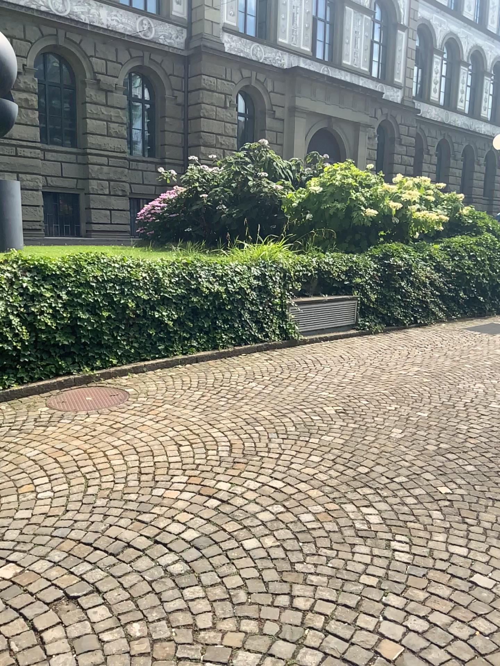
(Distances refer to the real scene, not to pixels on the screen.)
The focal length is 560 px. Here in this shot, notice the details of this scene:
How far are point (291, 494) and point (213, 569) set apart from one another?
0.94 meters

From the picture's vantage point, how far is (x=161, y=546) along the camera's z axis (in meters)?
2.88

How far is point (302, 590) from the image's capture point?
2.55 meters

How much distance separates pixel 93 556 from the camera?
9.16 feet

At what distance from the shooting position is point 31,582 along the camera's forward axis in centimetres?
261

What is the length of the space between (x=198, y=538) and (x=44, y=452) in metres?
1.69

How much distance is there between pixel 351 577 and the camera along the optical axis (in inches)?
104

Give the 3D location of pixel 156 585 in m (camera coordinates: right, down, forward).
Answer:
(-0.43, 1.20, 2.58)

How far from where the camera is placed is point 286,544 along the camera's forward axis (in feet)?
9.64

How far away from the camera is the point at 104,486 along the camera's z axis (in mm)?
3531

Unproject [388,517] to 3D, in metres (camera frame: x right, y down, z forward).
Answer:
(0.81, 1.12, 3.24)

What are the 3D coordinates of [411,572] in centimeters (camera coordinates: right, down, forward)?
(79, 120, 271)

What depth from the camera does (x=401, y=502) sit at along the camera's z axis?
3.45 metres

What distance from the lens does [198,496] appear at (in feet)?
11.3
